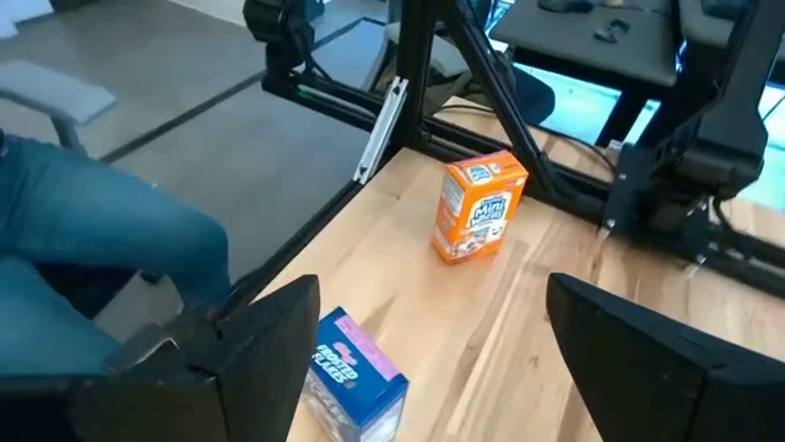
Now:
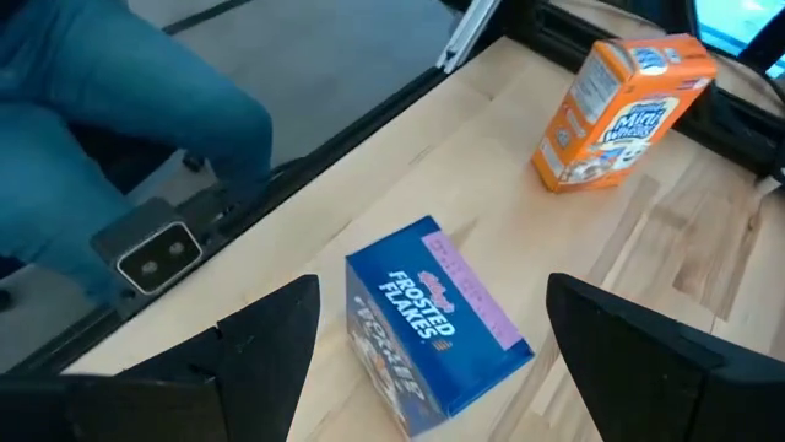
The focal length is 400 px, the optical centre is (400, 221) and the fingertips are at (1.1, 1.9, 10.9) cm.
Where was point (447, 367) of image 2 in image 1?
[355, 398]
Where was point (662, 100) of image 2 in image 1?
[499, 194]
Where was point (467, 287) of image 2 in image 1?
[365, 348]
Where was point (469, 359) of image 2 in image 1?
[367, 391]
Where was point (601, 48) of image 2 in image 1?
[450, 169]
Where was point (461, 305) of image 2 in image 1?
[361, 359]
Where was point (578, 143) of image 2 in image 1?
[454, 229]
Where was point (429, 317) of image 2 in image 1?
[342, 369]
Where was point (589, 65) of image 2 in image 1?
[446, 179]
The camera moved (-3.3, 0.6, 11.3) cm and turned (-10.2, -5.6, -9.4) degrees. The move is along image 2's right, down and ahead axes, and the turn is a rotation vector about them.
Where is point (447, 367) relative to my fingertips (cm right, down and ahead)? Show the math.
In image 1: (355, 398)
Lens distortion: small
With the camera's turn undone = (355, 398) rotated by (10.2, 5.6, 9.4) degrees = (375, 312)
Parallax in x = 375 − 447 = -72 px
Pixels from centre = 375 − 400 = -25 px
Depth = (focal length × move right − pixels from centre × move ahead) ÷ parallax = (400 × (-3.3) − (-25) × 11.3) ÷ (-72) = (-1320 − (-282.5)) ÷ (-72) = -1037.5 ÷ (-72) = 14.4 cm
Right of the camera = (x − centre x) × depth ÷ focal length = (447 − 400) × 14.4 ÷ 400 = 1.7 cm
Down from the camera = (y − centre y) × depth ÷ focal length = (367 − 221) × 14.4 ÷ 400 = 5.3 cm
Offset = (right, down, depth) − fingertips = (1.7, 5.3, 14.4) − (1.1, 1.9, 10.9) = (0.6, 3.4, 3.5) cm
Between the fingers? no
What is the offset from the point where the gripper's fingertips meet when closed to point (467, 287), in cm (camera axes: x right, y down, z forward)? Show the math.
In image 1: (365, 348)
Lens distortion: small
With the camera's turn undone = (365, 348) rotated by (10.2, 5.6, 9.4) degrees = (391, 269)
Parallax in x = 391 − 467 = -76 px
Pixels from centre = 391 − 400 = -9 px
Depth = (focal length × move right − pixels from centre × move ahead) ÷ parallax = (400 × (-3.3) − (-9) × 11.3) ÷ (-76) = (-1320 − (-101.7)) ÷ (-76) = -1218.3 ÷ (-76) = 16.0 cm
Right of the camera = (x − centre x) × depth ÷ focal length = (467 − 400) × 16.0 ÷ 400 = 2.7 cm
Down from the camera = (y − centre y) × depth ÷ focal length = (287 − 221) × 16.0 ÷ 400 = 2.6 cm
Offset = (right, down, depth) − fingertips = (2.7, 2.6, 16.0) − (1.1, 1.9, 10.9) = (1.6, 0.7, 5.1) cm
Between the fingers? no
